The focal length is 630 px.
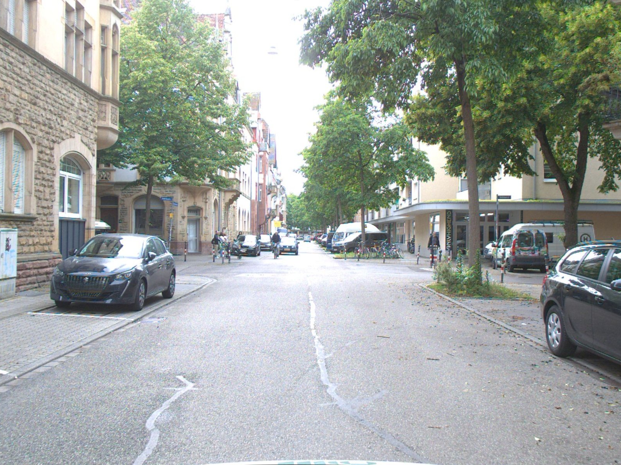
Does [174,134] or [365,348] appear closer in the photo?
[365,348]

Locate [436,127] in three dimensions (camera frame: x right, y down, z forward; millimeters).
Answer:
(6012, -4790, 30067)

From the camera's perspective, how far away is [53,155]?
52.0 ft

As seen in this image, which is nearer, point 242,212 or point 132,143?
point 132,143

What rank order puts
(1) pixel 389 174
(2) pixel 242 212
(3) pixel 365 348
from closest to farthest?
(3) pixel 365 348, (1) pixel 389 174, (2) pixel 242 212

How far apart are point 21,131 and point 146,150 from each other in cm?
1611

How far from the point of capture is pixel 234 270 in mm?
25529

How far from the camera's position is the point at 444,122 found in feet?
96.3

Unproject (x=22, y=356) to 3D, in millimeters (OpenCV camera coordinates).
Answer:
(-3534, 1457, 7608)

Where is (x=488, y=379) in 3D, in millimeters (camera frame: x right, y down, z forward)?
(1881, 1480, 6670)

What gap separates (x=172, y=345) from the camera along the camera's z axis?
28.6 feet

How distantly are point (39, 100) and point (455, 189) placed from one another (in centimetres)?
4325

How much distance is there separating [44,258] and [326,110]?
1116 inches

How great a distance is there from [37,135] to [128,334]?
294 inches

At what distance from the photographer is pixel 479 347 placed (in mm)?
8625

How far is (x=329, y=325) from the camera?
34.3 ft

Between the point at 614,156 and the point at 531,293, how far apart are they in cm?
1622

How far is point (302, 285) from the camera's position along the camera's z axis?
18556mm

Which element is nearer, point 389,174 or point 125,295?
point 125,295

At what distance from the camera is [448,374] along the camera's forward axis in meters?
6.91

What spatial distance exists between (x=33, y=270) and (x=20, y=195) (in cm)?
173

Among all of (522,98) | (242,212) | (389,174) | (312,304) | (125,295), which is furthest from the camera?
(242,212)

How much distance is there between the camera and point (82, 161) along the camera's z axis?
18.2 meters
